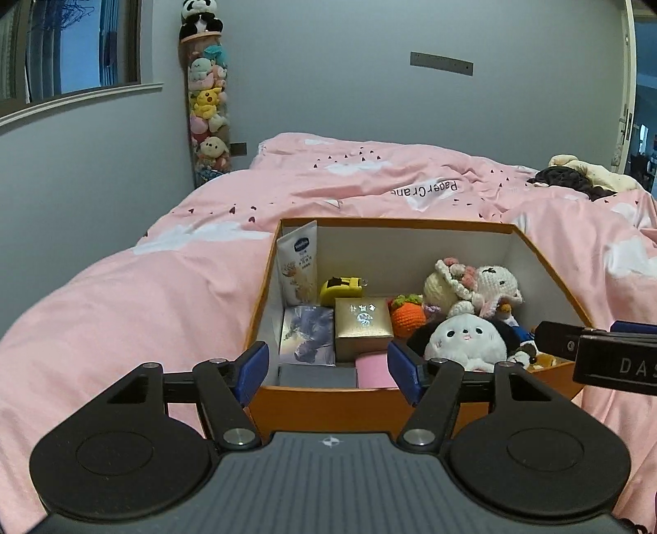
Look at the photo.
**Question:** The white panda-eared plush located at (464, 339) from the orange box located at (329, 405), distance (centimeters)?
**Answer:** 15.0 cm

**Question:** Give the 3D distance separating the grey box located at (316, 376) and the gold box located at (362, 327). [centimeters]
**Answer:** 7.1 cm

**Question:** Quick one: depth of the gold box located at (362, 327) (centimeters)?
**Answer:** 30.8 cm

